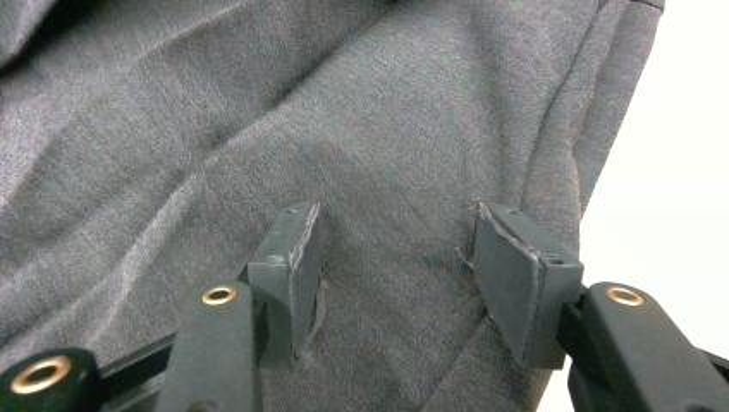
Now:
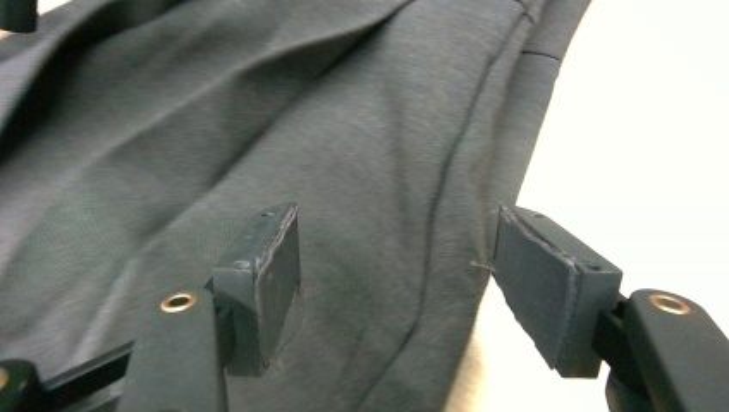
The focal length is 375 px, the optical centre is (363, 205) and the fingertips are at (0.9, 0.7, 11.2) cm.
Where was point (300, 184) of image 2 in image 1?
[373, 117]
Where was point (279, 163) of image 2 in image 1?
[350, 91]
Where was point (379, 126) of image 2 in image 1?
[463, 66]
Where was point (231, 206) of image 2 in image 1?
[297, 130]
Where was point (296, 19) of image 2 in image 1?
out of view
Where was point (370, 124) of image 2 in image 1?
[453, 62]
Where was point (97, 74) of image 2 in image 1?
out of view
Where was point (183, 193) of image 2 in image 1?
[244, 107]
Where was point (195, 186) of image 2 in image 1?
[257, 101]
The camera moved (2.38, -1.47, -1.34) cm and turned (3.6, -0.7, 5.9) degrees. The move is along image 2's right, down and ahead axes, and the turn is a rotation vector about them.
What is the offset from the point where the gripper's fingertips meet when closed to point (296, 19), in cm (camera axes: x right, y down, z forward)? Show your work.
Match in image 1: out of view, so can't triangulate
Depth ~ 17.5 cm
Right of the camera = (x - centre x) * depth / focal length = (296 - 363) * 17.5 / 375 = -3.1 cm
Down from the camera = (y - centre y) * depth / focal length = (19 - 205) * 17.5 / 375 = -8.7 cm
Offset = (right, down, depth) - fingertips = (-3.1, -8.7, 17.5) - (0.9, 0.7, 11.2) = (-4.0, -9.4, 6.3) cm
Would closing now pinch that exact spot? no
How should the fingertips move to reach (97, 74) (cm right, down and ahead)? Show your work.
Match in image 1: out of view, so can't triangulate
Depth ~ 16.8 cm
Right of the camera ~ -12.1 cm
Down from the camera ~ -5.9 cm
Offset = (right, down, depth) - fingertips = (-12.1, -5.9, 16.8) - (0.9, 0.7, 11.2) = (-13.0, -6.6, 5.6) cm
Would closing now pinch that exact spot? no
